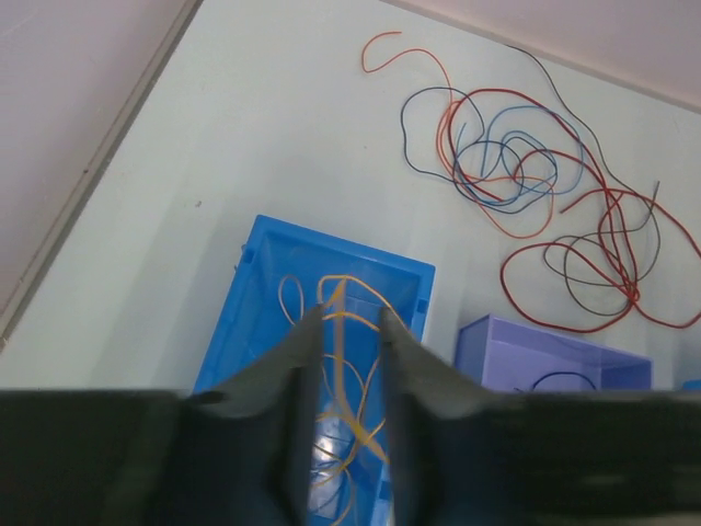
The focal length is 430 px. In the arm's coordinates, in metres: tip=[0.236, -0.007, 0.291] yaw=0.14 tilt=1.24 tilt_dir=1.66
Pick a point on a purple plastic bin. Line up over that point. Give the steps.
Purple plastic bin: pixel (505, 355)
Spot straight below the gripper: (308, 385)
Gap right in the picture: about 0.205 m
Gap up in the picture: about 0.032 m
Picture right, in the arm's axes = (cos(yaw), sin(yaw)) = (cos(0.14), sin(0.14)) = (0.990, 0.140)
Picture up, in the arm's axes = (-sin(yaw), cos(yaw)) = (-0.140, 0.990)
Move = gap right * picture right + gap up * picture up = 0.205 * (0.990, 0.140) + 0.032 * (-0.140, 0.990) = (0.198, 0.060) m
New position = tip + move = (0.236, -0.007) + (0.198, 0.060) = (0.434, 0.053) m
Length of the move = sqrt(0.198^2 + 0.060^2) = 0.207 m
Lined up before the move (within 0.02 m)? 0.207 >= 0.02, so no
